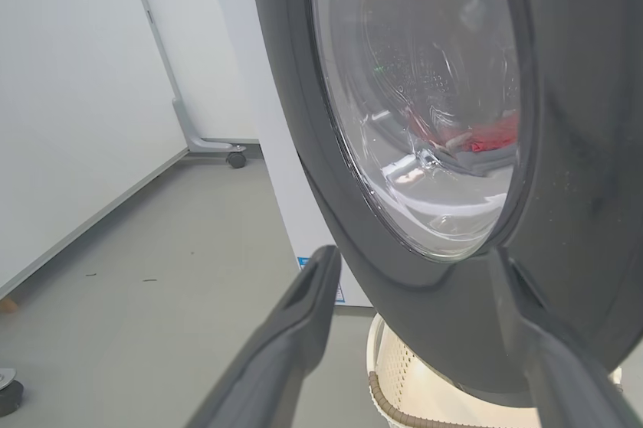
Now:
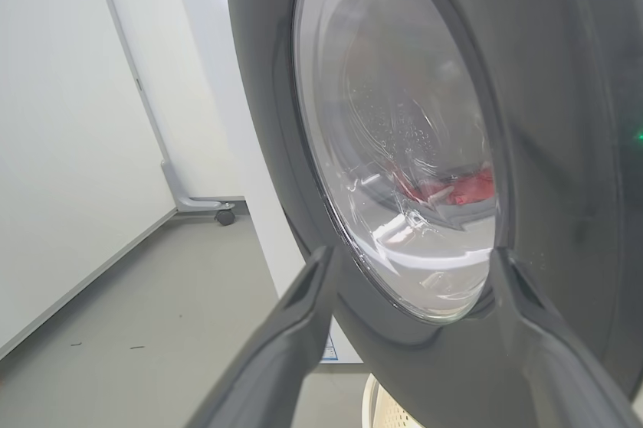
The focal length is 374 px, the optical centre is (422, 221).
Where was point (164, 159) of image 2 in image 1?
[175, 97]
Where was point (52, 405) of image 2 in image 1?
[69, 330]
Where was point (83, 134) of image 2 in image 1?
[94, 66]
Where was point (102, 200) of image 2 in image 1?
[113, 135]
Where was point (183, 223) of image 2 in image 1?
[195, 163]
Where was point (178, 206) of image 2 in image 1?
[189, 146]
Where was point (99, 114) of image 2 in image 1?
[109, 46]
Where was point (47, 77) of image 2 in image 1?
[55, 4]
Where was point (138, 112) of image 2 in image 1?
[148, 46]
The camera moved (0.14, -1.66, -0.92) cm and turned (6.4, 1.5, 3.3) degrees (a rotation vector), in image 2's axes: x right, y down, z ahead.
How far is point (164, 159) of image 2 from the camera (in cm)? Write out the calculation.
In image 1: (175, 97)
Lens distortion: small
With the camera's turn undone = (175, 97) rotated by (-6.4, -1.5, -3.3) degrees = (162, 154)
Parallax in y = 154 - 159 = -5 px, too small to triangulate
Estimated depth: about 120.6 cm
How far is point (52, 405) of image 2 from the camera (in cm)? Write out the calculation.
In image 1: (69, 330)
Lens distortion: too large to triangulate
Estimated depth: about 65.9 cm
